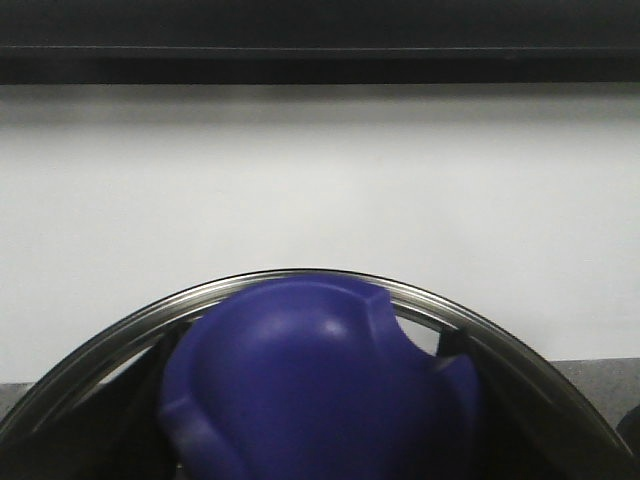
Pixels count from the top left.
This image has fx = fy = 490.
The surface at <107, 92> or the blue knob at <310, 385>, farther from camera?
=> the surface at <107, 92>
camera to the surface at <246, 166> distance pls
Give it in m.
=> 0.387 m
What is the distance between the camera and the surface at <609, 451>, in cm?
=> 6.8 cm
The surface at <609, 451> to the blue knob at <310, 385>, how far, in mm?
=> 54 mm
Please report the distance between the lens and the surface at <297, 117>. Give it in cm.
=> 37.0 cm
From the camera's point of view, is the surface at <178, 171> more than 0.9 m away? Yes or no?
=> no
